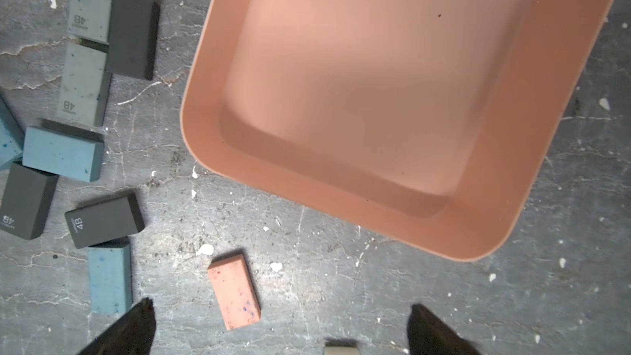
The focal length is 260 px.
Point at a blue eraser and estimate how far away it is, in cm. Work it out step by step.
Pixel: (63, 154)
Edges: (58, 174), (67, 134)
Apparent size = √((67 - 58)² + (174 - 134)²) = 41 px
True size ≈ 2.5 cm
Distance from the camera = focal length · true size / apparent size = 260 · 2.5 / 41 = 15.9 cm
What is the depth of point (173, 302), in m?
0.19
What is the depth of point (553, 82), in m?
0.14
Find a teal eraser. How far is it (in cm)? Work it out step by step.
Pixel: (109, 257)
Edges: (108, 242), (112, 314)
Apparent size = √((112 - 108)² + (314 - 242)²) = 72 px
True size ≈ 4.7 cm
Distance from the camera = focal length · true size / apparent size = 260 · 4.7 / 72 = 17.0 cm
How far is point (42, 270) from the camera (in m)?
0.18
